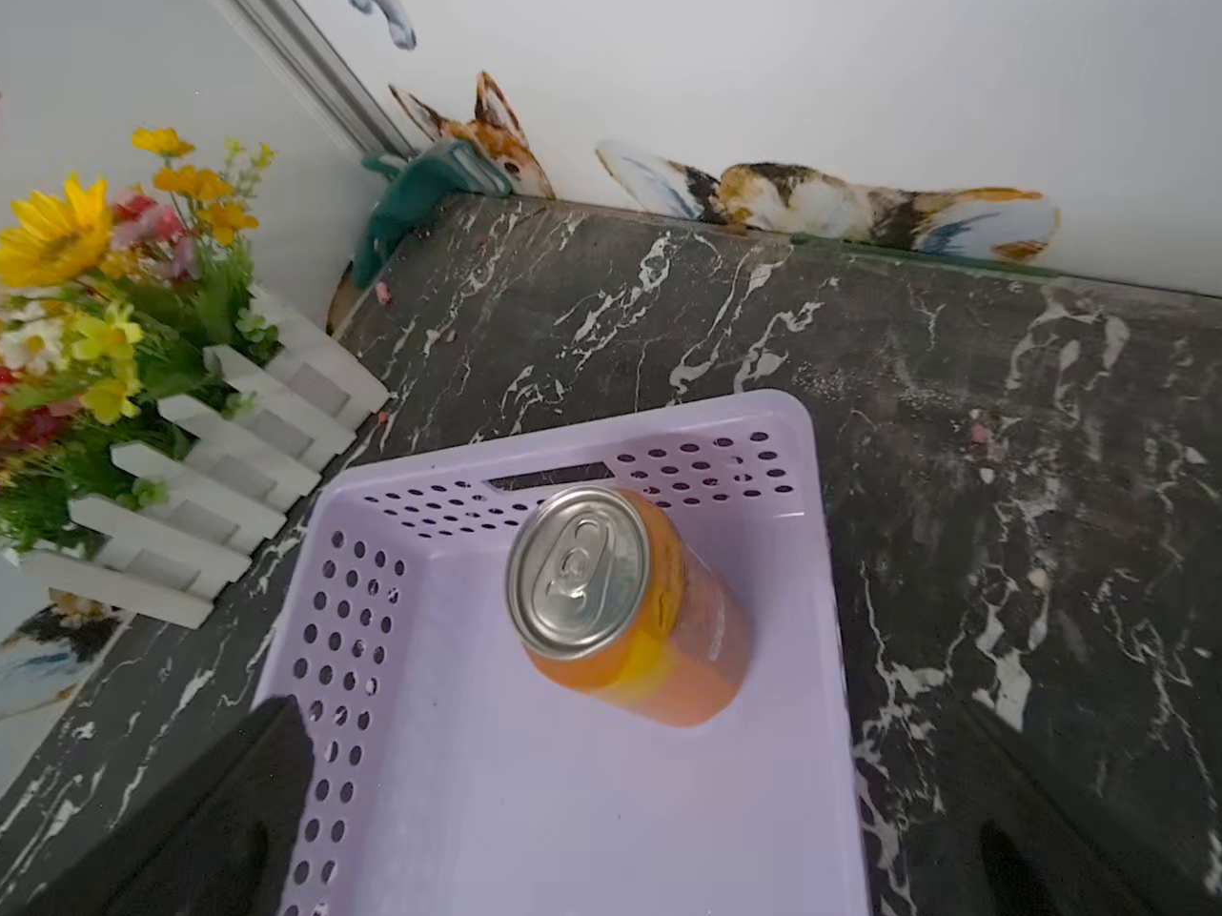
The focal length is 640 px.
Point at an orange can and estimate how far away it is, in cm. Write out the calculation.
Position in the image: (628, 620)
Opposite edges: (549, 677), (693, 554)
Apparent size = √((693 − 549)² + (677 − 554)²) = 189 px
Actual size ≈ 6.1 cm
Depth = focal length × actual size / apparent size = 640 × 6.1 / 189 = 20.7 cm
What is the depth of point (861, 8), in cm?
29.6
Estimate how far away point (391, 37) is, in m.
0.529
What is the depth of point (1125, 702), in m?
0.229
